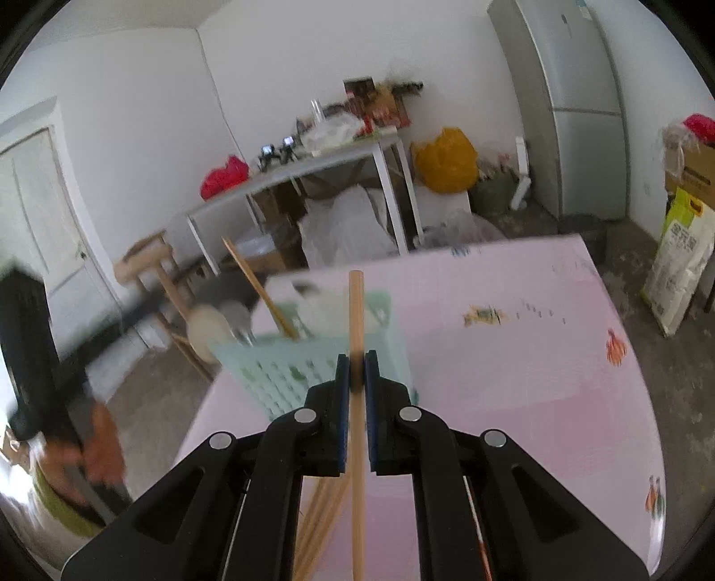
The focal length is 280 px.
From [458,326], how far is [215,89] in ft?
9.593

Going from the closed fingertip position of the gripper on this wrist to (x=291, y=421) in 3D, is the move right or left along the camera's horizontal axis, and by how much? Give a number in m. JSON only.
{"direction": "left", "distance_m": 0.019}

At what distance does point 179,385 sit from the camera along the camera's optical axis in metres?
1.179

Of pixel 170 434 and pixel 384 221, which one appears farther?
pixel 384 221

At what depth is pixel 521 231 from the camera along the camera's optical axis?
55.20 inches

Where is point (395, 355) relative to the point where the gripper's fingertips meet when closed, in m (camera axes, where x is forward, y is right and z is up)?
(0.081, 0.031, -0.011)

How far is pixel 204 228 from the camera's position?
1.874 m

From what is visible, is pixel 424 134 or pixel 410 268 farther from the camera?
pixel 424 134

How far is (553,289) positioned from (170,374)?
5.657ft

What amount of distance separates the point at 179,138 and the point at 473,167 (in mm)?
2192

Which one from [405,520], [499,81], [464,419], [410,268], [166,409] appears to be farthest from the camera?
[499,81]

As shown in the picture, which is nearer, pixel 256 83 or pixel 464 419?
pixel 464 419

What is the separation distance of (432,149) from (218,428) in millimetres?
1681

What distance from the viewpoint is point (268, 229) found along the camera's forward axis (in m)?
1.500

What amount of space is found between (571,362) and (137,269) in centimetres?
82.6

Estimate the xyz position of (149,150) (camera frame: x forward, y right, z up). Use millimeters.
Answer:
(1374, -1487, 1052)

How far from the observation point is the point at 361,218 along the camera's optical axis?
1536mm

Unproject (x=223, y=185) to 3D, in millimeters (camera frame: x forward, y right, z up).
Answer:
(1186, -654, 551)

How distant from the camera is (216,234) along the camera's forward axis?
2001mm

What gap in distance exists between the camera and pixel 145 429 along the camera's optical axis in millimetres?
963

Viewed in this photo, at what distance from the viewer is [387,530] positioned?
0.562ft

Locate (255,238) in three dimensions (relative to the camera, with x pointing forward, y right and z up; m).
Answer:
(1.410, -0.535, 0.311)

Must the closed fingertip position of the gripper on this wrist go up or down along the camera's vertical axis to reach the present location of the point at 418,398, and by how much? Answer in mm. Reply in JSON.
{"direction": "down", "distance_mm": 77}

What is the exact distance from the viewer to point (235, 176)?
1.170m

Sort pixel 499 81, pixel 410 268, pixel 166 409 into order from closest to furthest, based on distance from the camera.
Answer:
pixel 410 268
pixel 166 409
pixel 499 81

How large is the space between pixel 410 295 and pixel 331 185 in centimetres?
165.8

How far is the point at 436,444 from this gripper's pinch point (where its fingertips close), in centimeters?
7.0
